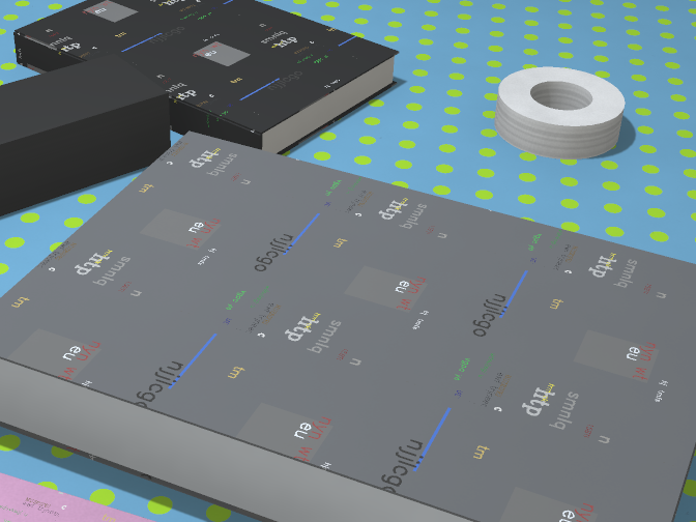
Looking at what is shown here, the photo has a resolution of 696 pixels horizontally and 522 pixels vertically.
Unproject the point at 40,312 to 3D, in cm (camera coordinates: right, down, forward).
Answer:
(-11.2, 1.9, 46.2)

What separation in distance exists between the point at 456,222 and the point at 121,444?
0.552 feet

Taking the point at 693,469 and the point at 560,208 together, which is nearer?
the point at 693,469

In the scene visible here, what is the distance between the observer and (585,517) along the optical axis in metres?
0.391

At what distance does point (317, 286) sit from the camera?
0.483 m

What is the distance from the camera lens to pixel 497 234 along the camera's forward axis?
0.517m

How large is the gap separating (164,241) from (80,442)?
0.301 feet

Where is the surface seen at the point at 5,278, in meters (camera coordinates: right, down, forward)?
(-0.145, 0.007, 0.536)

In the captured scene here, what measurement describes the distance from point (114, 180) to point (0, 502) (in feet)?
0.949

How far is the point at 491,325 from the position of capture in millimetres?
468

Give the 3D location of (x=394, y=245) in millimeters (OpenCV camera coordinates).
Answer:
(18, -6, 507)

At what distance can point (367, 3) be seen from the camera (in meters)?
0.784

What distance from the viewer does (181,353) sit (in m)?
0.446

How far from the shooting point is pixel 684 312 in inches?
18.88

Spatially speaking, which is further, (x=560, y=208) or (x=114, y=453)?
(x=560, y=208)

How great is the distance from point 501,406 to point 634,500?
0.185 ft

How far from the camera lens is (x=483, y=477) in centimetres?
40.3

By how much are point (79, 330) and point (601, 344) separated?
0.188 meters

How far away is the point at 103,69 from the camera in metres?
0.615

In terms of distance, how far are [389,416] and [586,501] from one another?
70 millimetres
